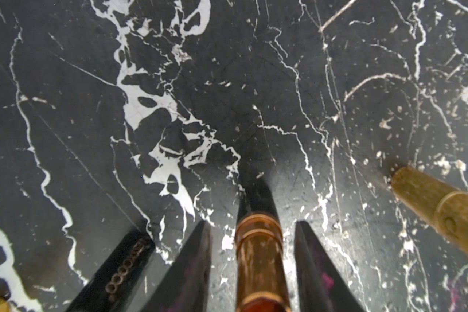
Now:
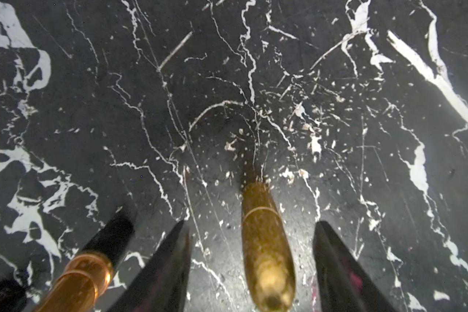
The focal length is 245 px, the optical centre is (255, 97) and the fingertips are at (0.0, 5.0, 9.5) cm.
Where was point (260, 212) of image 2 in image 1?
[467, 196]
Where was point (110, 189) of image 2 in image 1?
[254, 152]
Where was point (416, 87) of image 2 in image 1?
out of view
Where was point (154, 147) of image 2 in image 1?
[305, 114]
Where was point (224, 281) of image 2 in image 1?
[359, 269]
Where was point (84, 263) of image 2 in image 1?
[262, 223]
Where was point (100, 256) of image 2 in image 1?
[274, 219]
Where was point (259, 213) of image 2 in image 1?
out of view
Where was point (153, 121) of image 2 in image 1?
[307, 86]
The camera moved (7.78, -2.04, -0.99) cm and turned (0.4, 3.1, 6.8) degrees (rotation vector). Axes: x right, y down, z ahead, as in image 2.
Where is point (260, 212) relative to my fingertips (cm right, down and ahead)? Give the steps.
Match in image 1: (467, 196)
Lens distortion: small
Without the rotation = (467, 196) rotated by (-0.4, -3.1, -6.8) degrees = (455, 170)
Disparity in x = 455 - 260 = 195 px
Pixels from centre = 455 - 255 = 200 px
Depth = (focal length · move right - pixels from centre · move ahead) / disparity = (245 · 7.78 - 200 · (-0.99)) / 195 = (1906.1 - (-198)) / 195 = 2104.1 / 195 = 10.8 cm
Right of the camera ≈ 0.2 cm
Down from the camera ≈ 4.8 cm
Offset = (right, down, depth) - fingertips = (0.2, 4.8, 10.8) - (0.0, 5.0, 9.5) = (0.2, -0.2, 1.3) cm
Between the fingers? maybe
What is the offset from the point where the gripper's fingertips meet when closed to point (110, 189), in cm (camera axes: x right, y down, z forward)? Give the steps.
Match in image 1: (254, 152)
Lens distortion: small
Without the rotation = (254, 152) rotated by (-0.4, -3.1, -6.8) degrees = (247, 154)
Disparity in x = 247 - 110 = 137 px
Pixels from centre = 247 - 255 = -8 px
Depth = (focal length · move right - pixels from centre · move ahead) / disparity = (245 · 7.78 - (-8) · (-0.99)) / 137 = (1906.1 - 7.92) / 137 = 1898.18 / 137 = 13.9 cm
Right of the camera ≈ -8.2 cm
Down from the camera ≈ 4.9 cm
Offset = (right, down, depth) - fingertips = (-8.2, 4.9, 13.9) - (0.0, 5.0, 9.5) = (-8.2, -0.1, 4.4) cm
Between the fingers? no
